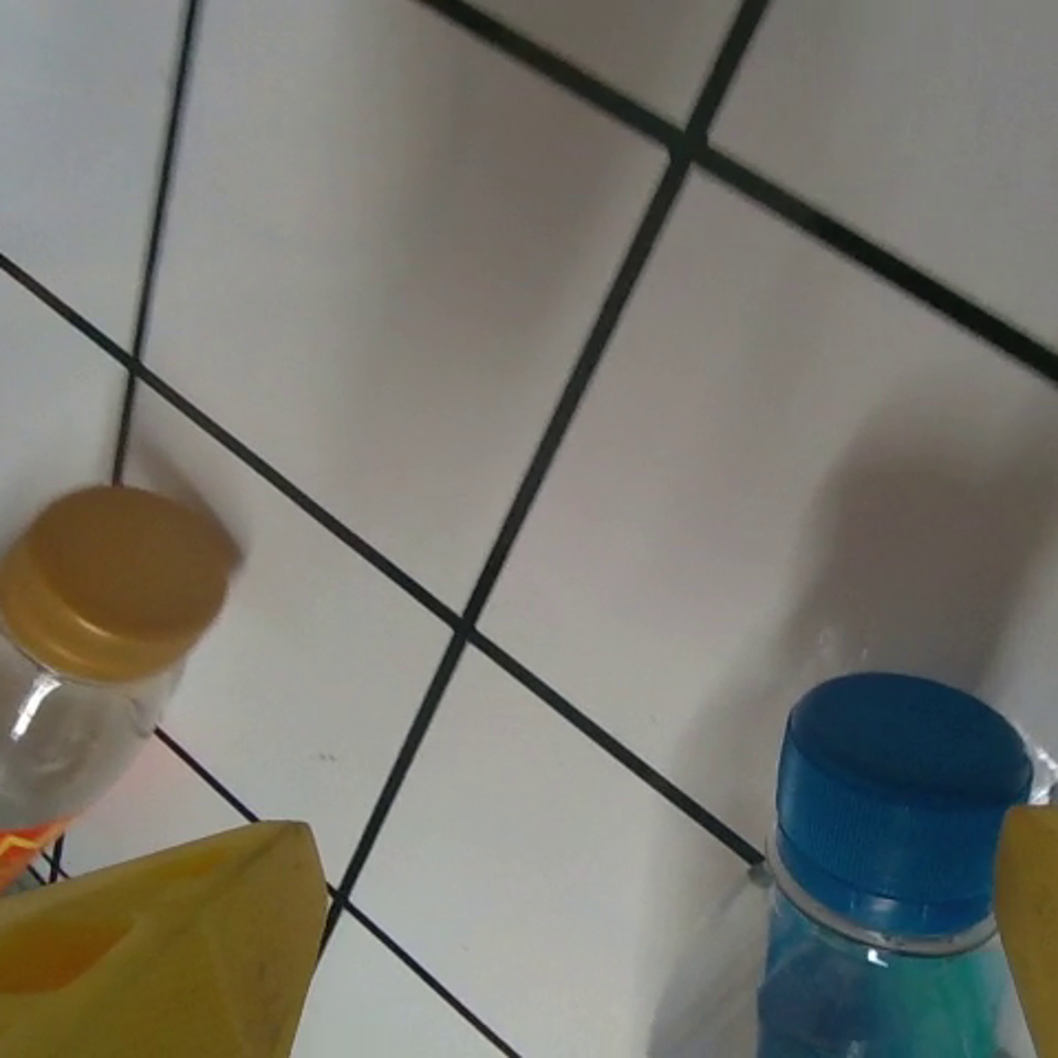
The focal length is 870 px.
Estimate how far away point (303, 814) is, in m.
0.221
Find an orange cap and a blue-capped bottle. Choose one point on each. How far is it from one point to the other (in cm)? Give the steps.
Orange cap: pixel (113, 583), depth ≈ 17.2 cm
Blue-capped bottle: pixel (851, 948), depth ≈ 11.1 cm
Gap across the image ≈ 13.8 cm
Depth gap = 17.2 - 11.1 = 6.1 cm
Total distance = √(gap across the image² + depth gap²) = √(13.8² + 6.1²) = 15.1 cm
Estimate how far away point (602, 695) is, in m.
0.166
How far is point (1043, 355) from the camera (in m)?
0.115
